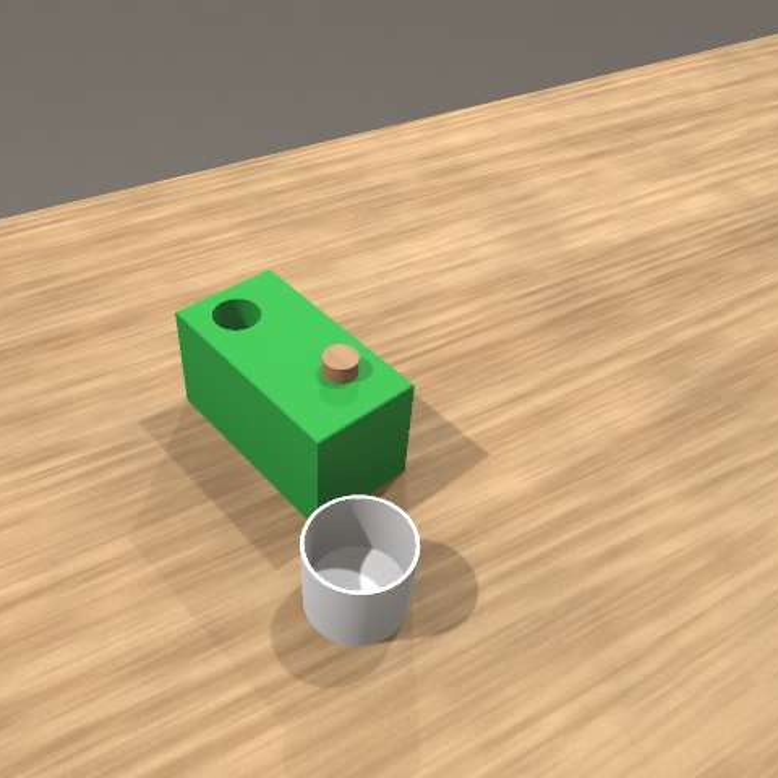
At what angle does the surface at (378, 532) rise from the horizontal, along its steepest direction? 89 degrees.
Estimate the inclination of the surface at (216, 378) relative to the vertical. 0 degrees.
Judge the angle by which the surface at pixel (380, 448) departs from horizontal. 90 degrees.
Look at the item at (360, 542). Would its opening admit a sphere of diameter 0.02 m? Yes.
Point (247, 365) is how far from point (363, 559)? 0.07 m.
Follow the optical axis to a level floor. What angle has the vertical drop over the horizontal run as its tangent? 45 degrees.
